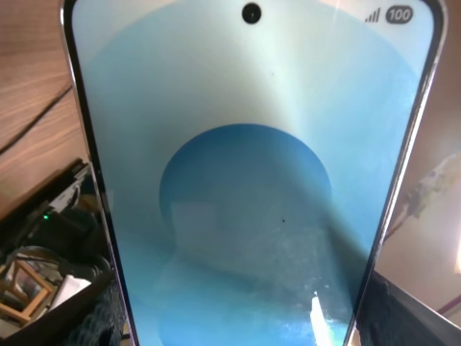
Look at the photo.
State the lateral offset of the phone at 251,97 with respect to the gripper tips. (in millimetres) Roughly is fine.
right by 3 mm
vertical distance from gripper axis to the phone at 251,97 (end-effector frame) in millimetres? Roughly is fine.
up by 58 mm
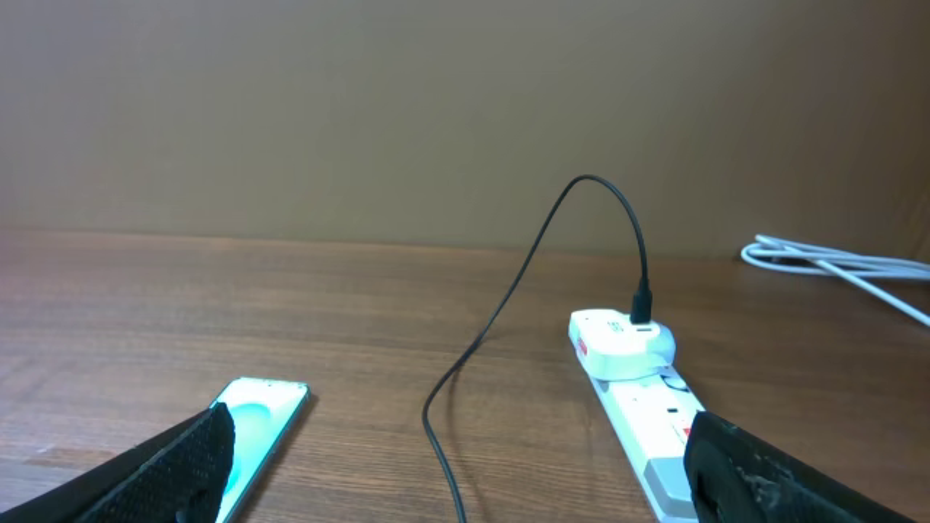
State the lateral offset of the phone at 266,401 with respect to the gripper tips. (in millimetres) Roughly is fine.
left by 149 mm
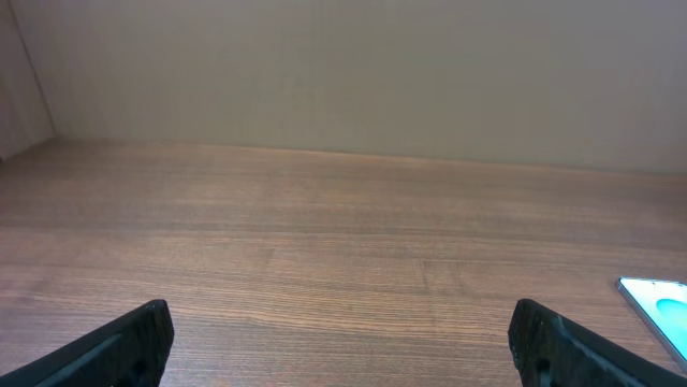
State the lateral offset of the phone at 655,296 with respect to the gripper tips. (in millimetres) Roughly is fine.
right by 309 mm
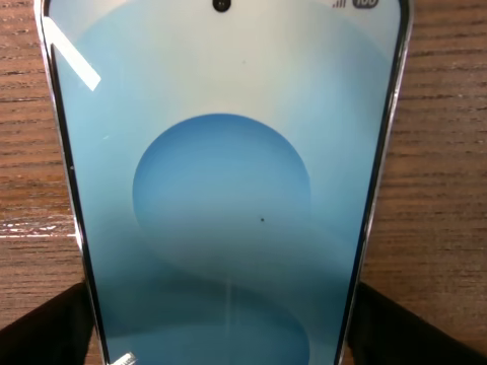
State the lateral offset of the phone at 224,96 with respect to the gripper tips. (in millimetres) Roughly is fine.
right by 1 mm
